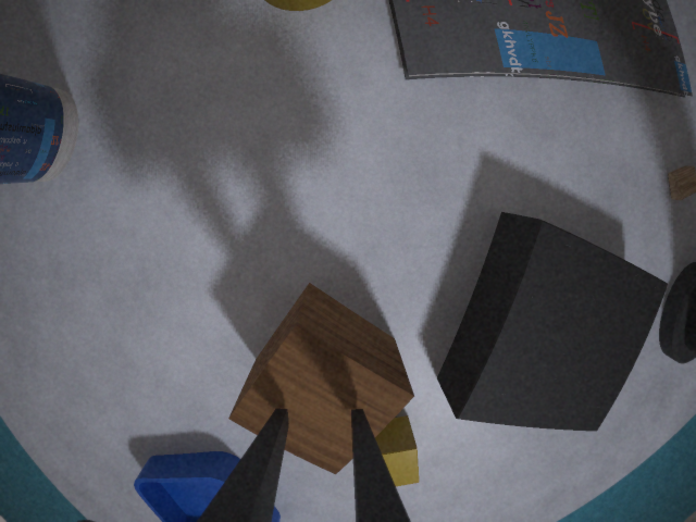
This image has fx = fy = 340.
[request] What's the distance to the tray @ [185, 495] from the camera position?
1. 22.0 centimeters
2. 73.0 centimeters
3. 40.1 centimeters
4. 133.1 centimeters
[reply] 1.
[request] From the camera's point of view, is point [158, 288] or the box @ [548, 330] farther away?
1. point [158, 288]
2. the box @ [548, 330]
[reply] 1.
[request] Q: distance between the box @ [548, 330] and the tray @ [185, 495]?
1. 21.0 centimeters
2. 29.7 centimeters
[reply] 2.
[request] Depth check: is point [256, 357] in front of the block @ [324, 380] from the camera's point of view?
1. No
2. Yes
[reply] 1.
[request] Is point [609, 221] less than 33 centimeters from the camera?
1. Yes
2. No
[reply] 1.
